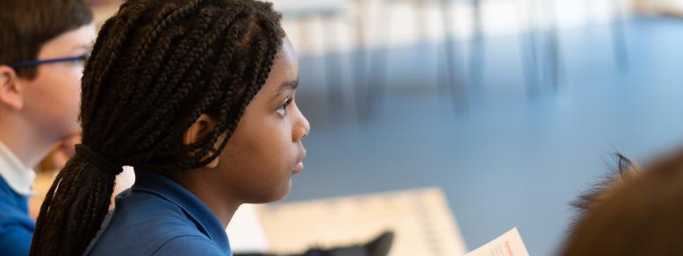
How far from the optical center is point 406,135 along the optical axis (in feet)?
14.9

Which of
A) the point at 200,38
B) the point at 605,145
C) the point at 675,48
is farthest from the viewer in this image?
the point at 675,48

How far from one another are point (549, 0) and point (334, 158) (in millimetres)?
2245

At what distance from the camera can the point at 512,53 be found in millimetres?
6592

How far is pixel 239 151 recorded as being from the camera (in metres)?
1.09

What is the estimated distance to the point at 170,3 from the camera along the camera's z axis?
1.04 m

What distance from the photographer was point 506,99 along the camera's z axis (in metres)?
5.08

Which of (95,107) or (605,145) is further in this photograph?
(605,145)

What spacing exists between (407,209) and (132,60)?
8.21 feet

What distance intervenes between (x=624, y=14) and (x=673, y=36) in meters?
1.23

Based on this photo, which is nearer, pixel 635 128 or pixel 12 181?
pixel 12 181

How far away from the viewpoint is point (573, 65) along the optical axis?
19.4 feet

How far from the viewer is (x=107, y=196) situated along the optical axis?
1074 mm

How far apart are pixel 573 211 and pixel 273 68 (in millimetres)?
329

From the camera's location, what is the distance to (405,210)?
3454 mm

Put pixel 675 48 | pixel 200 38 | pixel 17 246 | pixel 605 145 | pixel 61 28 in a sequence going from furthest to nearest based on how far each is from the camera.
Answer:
pixel 675 48, pixel 605 145, pixel 61 28, pixel 17 246, pixel 200 38

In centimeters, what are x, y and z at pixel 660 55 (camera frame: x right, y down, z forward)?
(175, -40, 593)

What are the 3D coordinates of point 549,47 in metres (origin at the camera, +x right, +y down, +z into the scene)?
(1.26, -0.49, 6.50)

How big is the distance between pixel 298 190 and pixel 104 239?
9.40 ft

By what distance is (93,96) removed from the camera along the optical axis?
3.43 feet

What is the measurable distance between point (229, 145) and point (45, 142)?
1.99 feet

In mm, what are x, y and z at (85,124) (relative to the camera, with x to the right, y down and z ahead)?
(-265, -4, 1078)

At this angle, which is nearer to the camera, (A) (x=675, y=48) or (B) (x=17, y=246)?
(B) (x=17, y=246)
